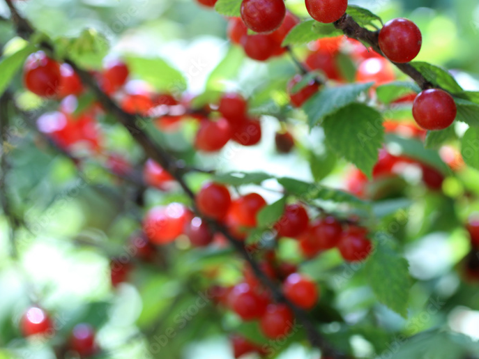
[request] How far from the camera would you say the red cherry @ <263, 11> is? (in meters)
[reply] Estimated at 0.228 meters.
